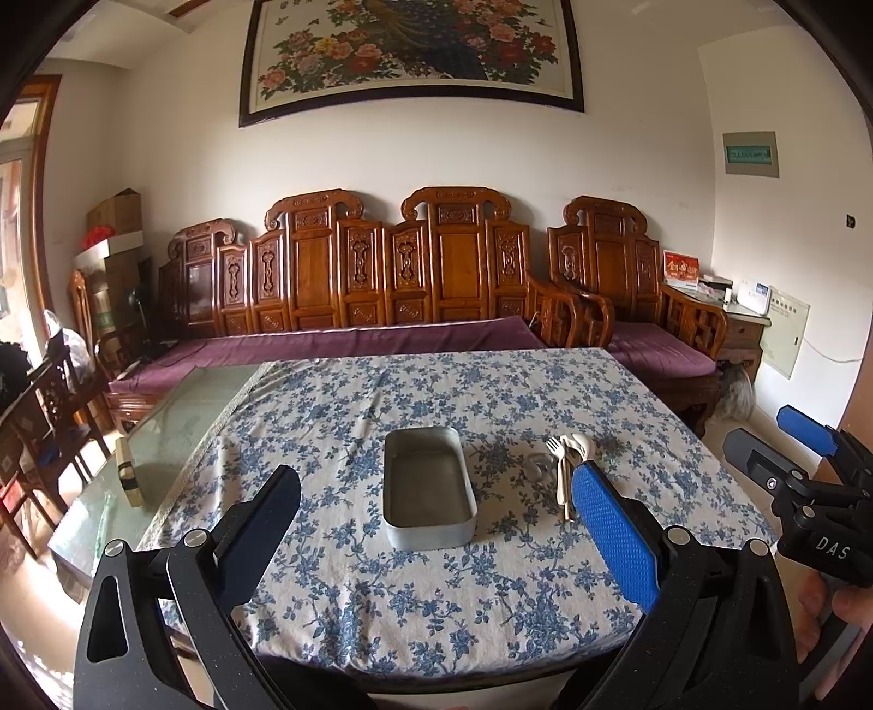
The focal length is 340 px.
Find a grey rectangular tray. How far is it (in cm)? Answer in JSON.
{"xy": [429, 504], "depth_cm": 47.1}
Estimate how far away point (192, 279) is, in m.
1.461
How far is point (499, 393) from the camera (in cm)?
75.5
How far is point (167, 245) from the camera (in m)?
1.413
